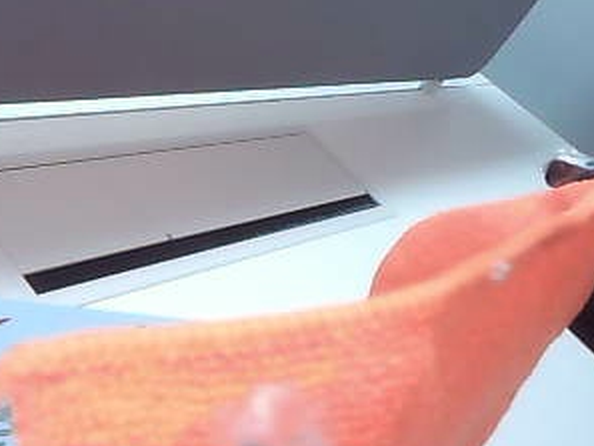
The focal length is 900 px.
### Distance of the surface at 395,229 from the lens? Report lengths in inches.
29.3

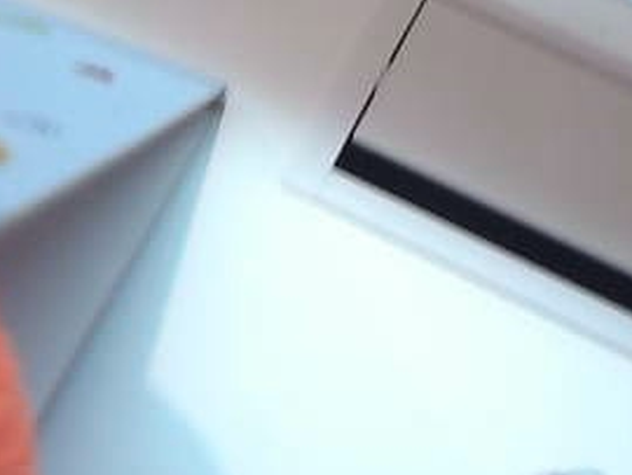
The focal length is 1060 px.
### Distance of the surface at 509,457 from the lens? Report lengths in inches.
11.9

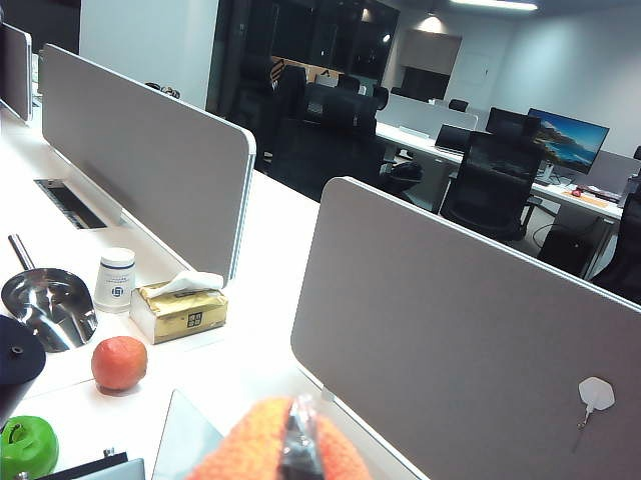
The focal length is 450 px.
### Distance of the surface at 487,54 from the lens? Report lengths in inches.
181.0

